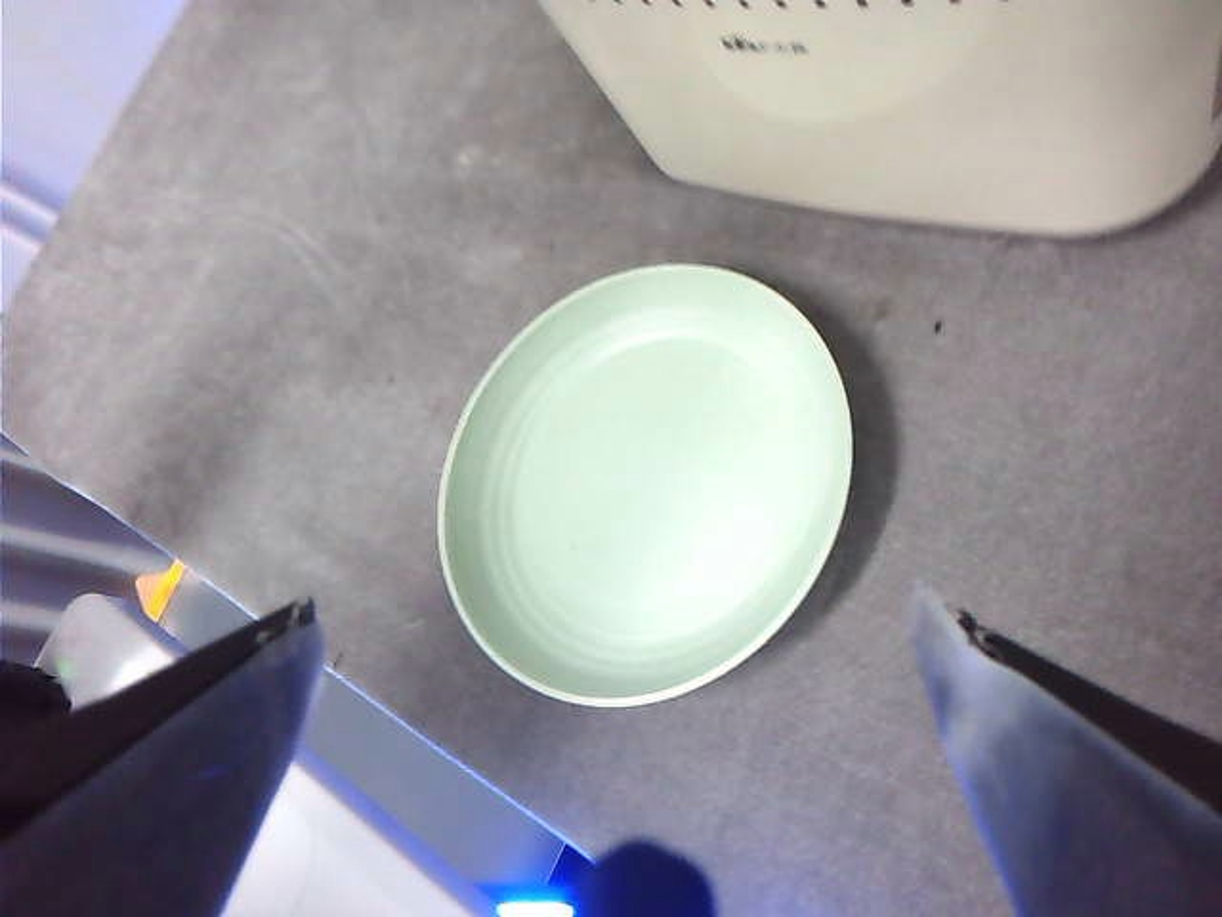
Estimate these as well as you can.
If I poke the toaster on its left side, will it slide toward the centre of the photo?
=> No.
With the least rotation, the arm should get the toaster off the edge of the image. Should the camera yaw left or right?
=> Left.
